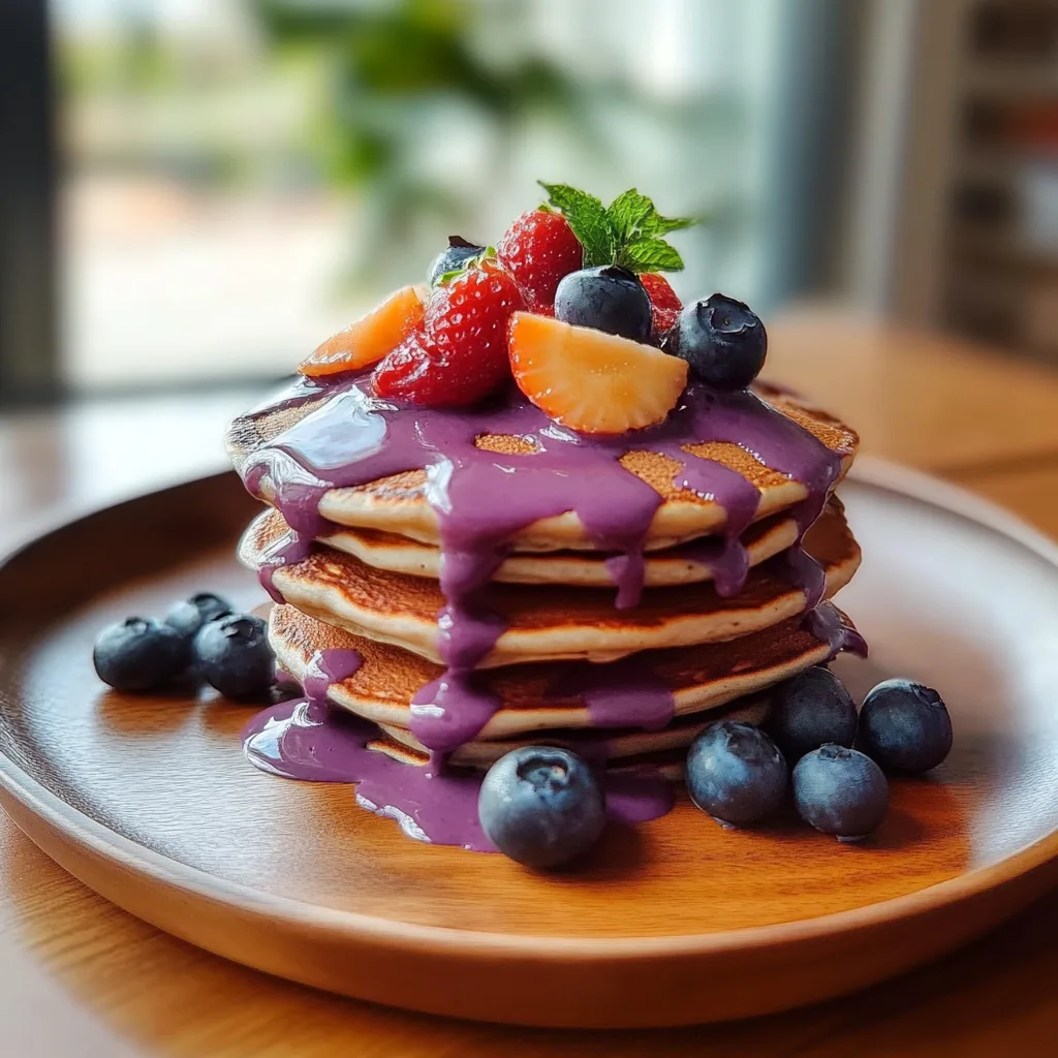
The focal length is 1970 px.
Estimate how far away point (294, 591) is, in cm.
31.5
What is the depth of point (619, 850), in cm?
29.2
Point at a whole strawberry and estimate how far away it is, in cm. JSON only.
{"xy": [455, 342], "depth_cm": 31.2}
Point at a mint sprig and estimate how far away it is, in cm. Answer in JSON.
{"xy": [619, 228], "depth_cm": 33.5}
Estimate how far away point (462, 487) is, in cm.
29.7
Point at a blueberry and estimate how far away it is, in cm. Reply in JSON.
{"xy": [541, 806], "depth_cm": 28.3}
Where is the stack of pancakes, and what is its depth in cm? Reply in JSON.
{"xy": [555, 601], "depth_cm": 30.8}
